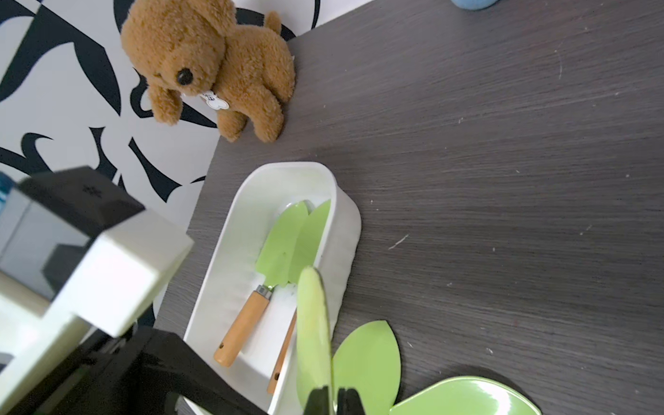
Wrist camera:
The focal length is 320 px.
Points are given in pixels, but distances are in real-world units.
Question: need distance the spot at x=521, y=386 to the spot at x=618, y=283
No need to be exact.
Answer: about 0.09 meters

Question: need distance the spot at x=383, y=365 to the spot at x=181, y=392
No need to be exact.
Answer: about 0.16 meters

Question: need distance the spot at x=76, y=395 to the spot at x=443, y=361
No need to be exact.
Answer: about 0.22 meters

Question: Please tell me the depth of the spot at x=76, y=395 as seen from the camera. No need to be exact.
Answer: about 0.13 meters

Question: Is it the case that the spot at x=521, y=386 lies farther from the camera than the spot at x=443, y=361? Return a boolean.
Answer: false

